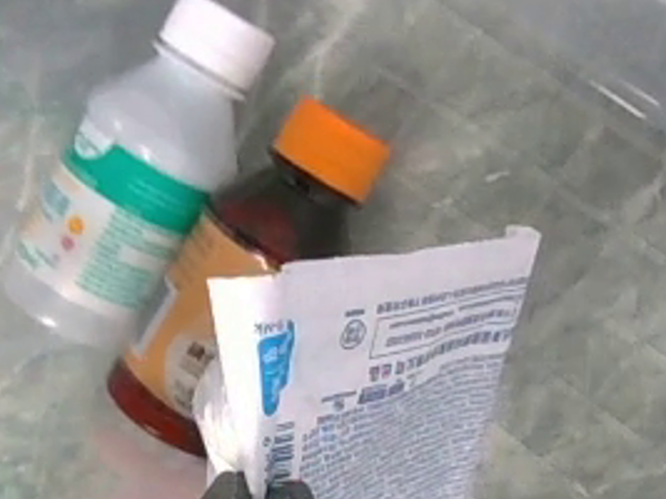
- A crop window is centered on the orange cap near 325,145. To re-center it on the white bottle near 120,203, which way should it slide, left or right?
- left
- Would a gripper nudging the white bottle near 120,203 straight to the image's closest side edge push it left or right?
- left
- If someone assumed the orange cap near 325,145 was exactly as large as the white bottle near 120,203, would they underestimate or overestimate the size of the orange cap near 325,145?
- overestimate
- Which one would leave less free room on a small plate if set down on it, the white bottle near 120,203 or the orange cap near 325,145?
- the white bottle
